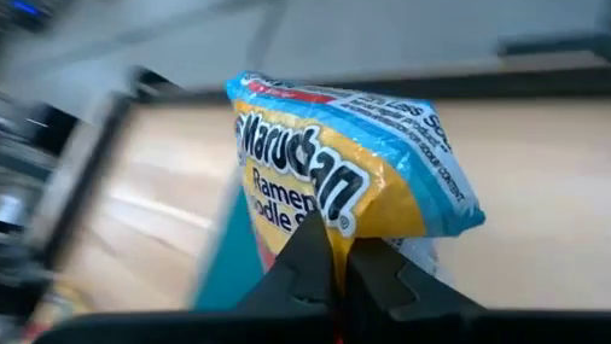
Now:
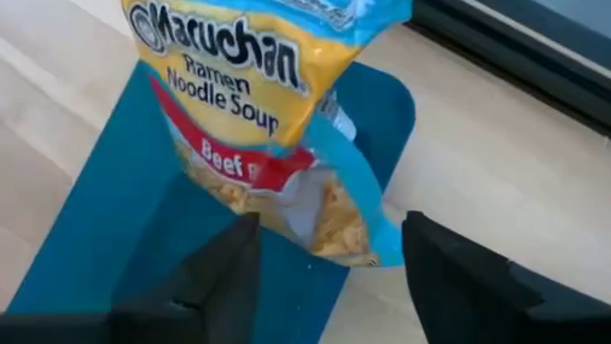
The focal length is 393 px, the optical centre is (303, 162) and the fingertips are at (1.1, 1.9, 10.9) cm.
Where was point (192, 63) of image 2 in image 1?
[258, 179]
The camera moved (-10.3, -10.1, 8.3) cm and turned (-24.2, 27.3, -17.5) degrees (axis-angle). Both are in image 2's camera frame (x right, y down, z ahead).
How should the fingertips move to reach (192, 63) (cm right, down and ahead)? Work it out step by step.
Match in image 1: (258, 179)
Lens distortion: small
Corrected for the turn = (258, 179) rotated by (24.2, -27.3, 17.5) degrees = (51, -66)
Disparity in x = 51 − 192 = -141 px
Pixels from centre = 51 − 303 = -252 px
Depth = (focal length × move right − pixels from centre × move ahead) / disparity = (393 × (-10.3) − (-252) × 8.3) / (-141) = (-4047.9 − (-2091.6)) / (-141) = -1956.3 / (-141) = 13.9 cm
Right of the camera = (x − centre x) × depth / focal length = (192 − 303) × 13.9 / 393 = -3.9 cm
Down from the camera = (y − centre y) × depth / focal length = (63 − 162) × 13.9 / 393 = -3.5 cm
Offset = (right, down, depth) − fingertips = (-3.9, -3.5, 13.9) − (1.1, 1.9, 10.9) = (-5.0, -5.4, 3.0) cm
Would closing now pinch that exact spot? no
